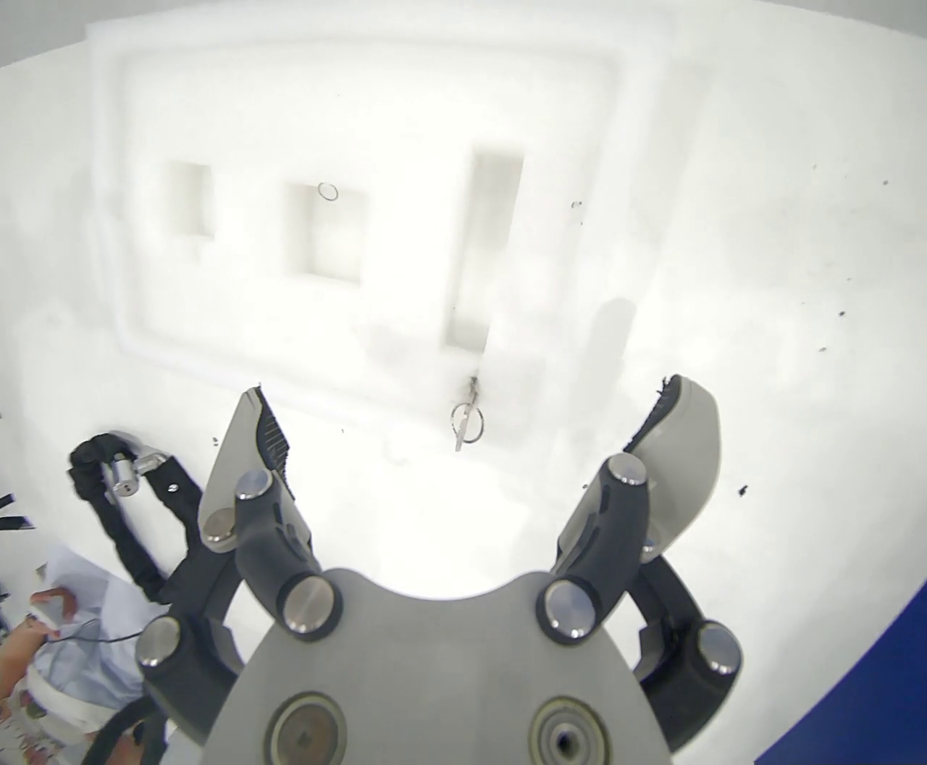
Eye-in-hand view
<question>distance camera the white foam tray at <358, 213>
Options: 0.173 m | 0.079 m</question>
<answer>0.173 m</answer>
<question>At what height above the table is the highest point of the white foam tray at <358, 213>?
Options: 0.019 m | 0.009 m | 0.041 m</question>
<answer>0.041 m</answer>
